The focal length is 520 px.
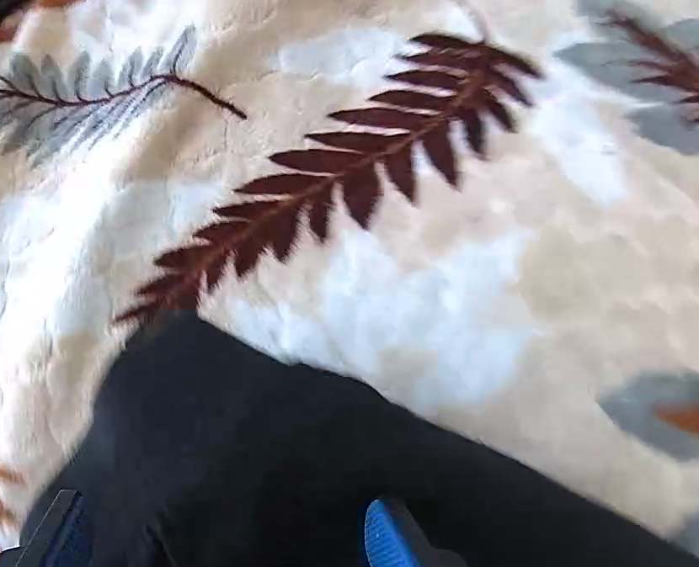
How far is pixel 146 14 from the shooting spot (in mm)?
241

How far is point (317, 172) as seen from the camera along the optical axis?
19.8 centimetres

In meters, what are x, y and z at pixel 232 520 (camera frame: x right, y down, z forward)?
(-0.028, 0.060, 0.119)

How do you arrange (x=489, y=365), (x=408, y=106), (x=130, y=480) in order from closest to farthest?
1. (x=130, y=480)
2. (x=489, y=365)
3. (x=408, y=106)

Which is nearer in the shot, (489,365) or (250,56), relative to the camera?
(489,365)

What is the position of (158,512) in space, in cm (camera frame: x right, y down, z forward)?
(-4.9, 6.1, 12.0)

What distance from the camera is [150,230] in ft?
0.613

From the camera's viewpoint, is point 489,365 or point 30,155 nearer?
point 489,365

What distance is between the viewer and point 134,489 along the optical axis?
12.4 cm

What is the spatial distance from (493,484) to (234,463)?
7.1 centimetres

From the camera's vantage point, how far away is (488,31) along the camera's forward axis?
22.3 cm

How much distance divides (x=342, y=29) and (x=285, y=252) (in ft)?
0.371

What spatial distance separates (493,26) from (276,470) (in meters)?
0.221

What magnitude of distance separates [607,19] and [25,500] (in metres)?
0.354

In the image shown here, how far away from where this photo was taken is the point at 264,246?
186 mm

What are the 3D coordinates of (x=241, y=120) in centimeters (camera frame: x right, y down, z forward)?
(-4.1, -6.8, 20.3)

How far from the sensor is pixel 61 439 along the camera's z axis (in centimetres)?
15.7

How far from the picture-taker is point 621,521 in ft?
0.443

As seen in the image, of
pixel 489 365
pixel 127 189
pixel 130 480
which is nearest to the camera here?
pixel 130 480

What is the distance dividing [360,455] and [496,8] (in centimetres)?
22.5

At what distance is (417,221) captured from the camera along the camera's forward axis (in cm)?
18.9

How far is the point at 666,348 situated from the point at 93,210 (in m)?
0.225

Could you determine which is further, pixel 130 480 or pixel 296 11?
pixel 296 11
